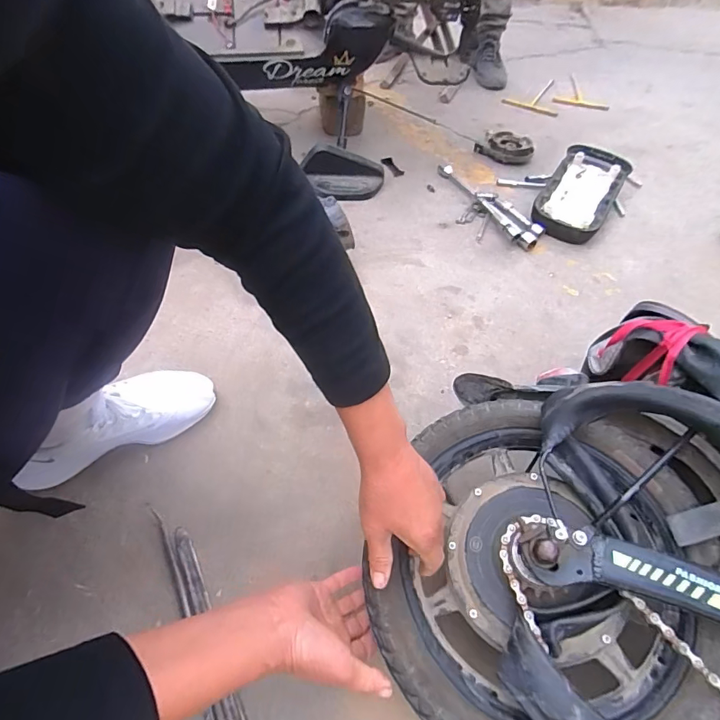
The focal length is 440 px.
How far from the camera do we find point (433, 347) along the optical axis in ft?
2.470

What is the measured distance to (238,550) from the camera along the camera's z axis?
0.534m

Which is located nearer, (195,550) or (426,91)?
(195,550)

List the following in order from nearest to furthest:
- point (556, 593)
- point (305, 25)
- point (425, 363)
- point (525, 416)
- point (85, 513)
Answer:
point (556, 593)
point (525, 416)
point (85, 513)
point (425, 363)
point (305, 25)

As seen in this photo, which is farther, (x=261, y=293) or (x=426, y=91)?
(x=426, y=91)

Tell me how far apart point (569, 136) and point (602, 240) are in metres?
0.486

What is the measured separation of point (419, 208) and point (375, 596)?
836 millimetres

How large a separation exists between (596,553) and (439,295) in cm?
54.2

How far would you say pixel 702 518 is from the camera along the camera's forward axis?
0.395 m

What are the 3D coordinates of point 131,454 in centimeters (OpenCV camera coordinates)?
(-31.1, 12.8, 59.4)

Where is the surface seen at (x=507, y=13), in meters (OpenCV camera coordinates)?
(0.492, -1.152, 1.447)

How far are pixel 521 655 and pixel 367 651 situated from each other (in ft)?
0.482

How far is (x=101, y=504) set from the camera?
556 mm

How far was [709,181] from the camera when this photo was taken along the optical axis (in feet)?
3.895

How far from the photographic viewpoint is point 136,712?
0.299 m

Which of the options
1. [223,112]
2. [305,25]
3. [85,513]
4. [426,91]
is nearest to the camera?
[223,112]

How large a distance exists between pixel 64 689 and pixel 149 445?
34.4 centimetres

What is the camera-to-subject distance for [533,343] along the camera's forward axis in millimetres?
775

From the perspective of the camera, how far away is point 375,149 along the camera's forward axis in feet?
3.908

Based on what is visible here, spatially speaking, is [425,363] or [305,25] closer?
[425,363]

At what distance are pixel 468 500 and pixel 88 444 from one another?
18.04 inches

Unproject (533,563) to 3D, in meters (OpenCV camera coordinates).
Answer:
(0.153, 0.180, 0.384)

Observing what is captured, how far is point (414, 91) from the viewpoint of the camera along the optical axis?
1.368m
